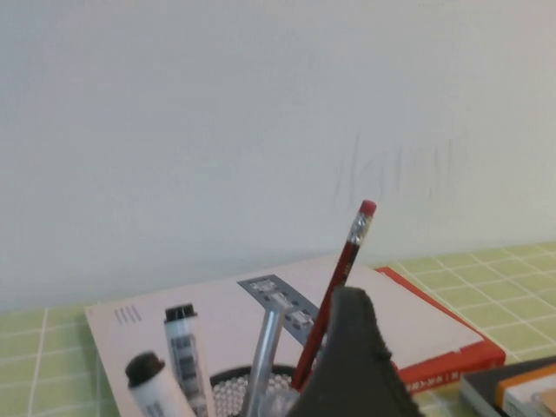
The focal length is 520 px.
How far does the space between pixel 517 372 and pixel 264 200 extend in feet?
0.959

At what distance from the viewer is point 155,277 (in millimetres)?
569

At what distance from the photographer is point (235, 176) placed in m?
0.553

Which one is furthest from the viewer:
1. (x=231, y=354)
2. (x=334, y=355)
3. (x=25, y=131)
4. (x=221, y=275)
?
(x=221, y=275)

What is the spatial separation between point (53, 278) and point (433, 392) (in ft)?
1.240

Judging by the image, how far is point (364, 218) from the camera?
0.790 ft

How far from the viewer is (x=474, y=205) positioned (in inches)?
25.49

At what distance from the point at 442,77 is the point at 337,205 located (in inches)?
7.05

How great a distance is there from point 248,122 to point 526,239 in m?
0.403

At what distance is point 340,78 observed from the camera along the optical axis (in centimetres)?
54.6

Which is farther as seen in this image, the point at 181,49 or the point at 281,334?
the point at 181,49

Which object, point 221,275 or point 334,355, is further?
point 221,275

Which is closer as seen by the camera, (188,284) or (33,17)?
(33,17)

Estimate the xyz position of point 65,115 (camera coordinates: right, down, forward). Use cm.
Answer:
(-19.1, -9.3, 48.8)

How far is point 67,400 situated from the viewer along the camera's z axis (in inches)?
15.96

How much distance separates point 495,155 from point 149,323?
0.439 m

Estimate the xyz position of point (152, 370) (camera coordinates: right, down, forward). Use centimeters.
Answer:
(-4.7, 6.1, 20.9)

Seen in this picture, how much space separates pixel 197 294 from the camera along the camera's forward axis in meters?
0.531

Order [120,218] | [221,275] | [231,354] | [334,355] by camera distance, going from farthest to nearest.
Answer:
[221,275] → [120,218] → [231,354] → [334,355]

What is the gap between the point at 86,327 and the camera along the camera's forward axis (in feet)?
1.663

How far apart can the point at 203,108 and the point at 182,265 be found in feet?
0.563

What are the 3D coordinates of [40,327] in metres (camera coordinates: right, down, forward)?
(-0.222, 0.107, 0.509)

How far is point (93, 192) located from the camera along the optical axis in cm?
52.0
